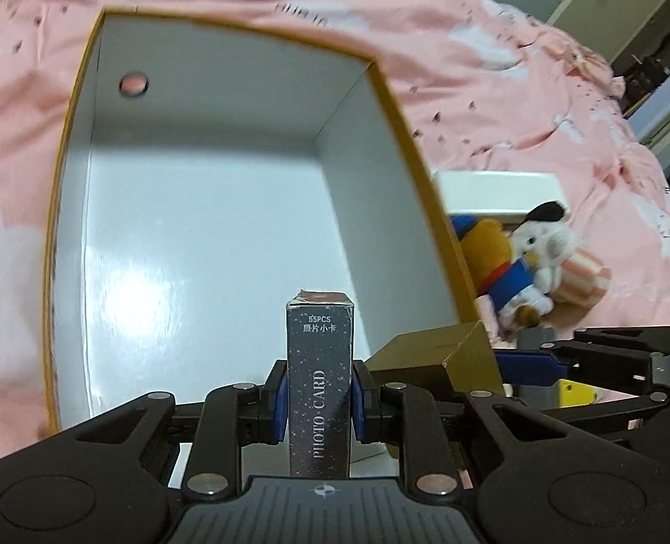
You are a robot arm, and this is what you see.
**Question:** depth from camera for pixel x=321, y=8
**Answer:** Depth: 47.0 cm.

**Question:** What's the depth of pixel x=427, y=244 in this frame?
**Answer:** It's about 23.9 cm away.

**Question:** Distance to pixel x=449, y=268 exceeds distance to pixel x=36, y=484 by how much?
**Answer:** Around 18.1 cm deeper.

